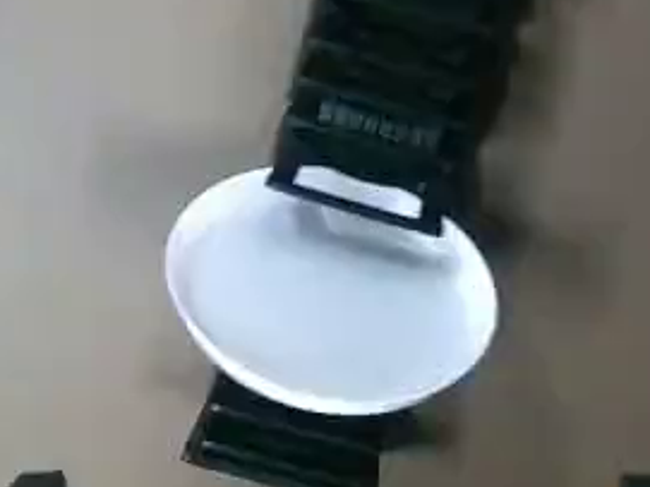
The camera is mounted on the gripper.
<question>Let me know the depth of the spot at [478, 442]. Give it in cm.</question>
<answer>63.6 centimetres.</answer>
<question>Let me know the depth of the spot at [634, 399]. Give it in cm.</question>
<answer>61.8 centimetres or so.</answer>
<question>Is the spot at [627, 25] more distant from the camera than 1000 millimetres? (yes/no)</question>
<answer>No</answer>
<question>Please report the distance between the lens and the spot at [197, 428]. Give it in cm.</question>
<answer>It's about 58.1 centimetres away.</answer>
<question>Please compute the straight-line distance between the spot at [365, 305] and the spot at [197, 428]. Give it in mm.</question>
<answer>About 132 millimetres.</answer>
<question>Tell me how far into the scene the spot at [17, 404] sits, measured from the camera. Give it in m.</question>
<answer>Looks like 0.658 metres.</answer>
